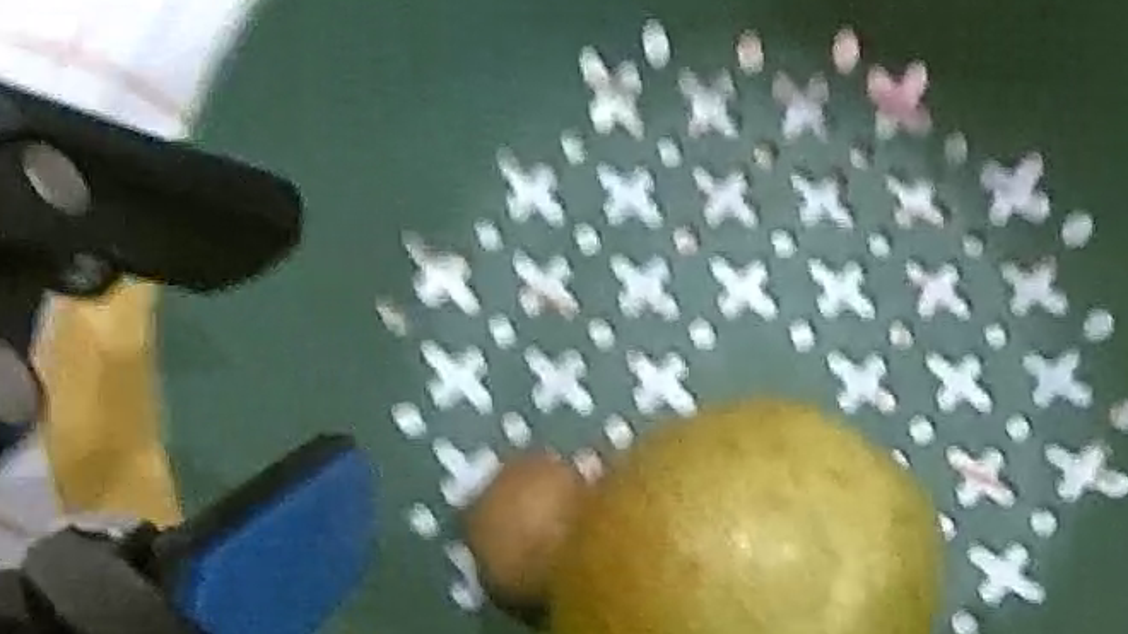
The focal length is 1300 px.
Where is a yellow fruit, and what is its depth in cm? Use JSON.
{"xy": [751, 590], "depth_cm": 18.5}
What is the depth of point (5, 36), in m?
0.259
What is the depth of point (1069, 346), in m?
0.261
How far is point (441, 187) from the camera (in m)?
0.252
